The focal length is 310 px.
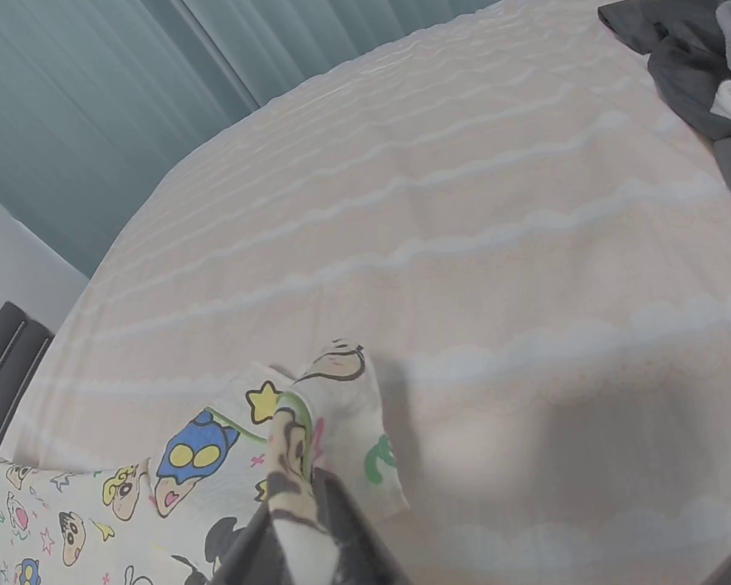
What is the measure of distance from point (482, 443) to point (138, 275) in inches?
19.34

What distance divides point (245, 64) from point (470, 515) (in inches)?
51.72

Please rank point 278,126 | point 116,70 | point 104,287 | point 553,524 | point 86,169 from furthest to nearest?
point 86,169, point 116,70, point 278,126, point 104,287, point 553,524

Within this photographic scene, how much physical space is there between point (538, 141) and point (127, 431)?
39.0cm

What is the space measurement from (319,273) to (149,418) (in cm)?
17.1

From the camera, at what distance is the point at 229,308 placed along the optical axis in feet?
0.78

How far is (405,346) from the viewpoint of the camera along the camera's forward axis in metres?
0.15

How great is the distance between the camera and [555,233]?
0.16 m

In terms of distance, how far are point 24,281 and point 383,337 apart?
224.8 cm

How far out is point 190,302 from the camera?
27.3 cm

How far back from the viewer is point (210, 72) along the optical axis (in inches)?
37.05

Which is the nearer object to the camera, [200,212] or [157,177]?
[200,212]

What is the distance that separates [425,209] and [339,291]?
0.08m

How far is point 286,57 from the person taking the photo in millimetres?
945

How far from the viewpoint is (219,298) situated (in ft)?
0.83

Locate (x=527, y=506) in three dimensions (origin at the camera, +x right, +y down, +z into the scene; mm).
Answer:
(59, 71, 91)

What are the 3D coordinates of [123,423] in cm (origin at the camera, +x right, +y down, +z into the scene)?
(-19.8, 10.9, 19.8)

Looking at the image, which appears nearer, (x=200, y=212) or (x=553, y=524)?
(x=553, y=524)

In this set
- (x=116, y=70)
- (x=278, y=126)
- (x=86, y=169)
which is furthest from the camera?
(x=86, y=169)

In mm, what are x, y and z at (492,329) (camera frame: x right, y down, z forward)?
(59, 16, 143)

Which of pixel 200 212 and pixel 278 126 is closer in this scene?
pixel 200 212

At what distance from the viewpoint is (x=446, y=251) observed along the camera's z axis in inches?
7.28

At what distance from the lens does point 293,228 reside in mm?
275
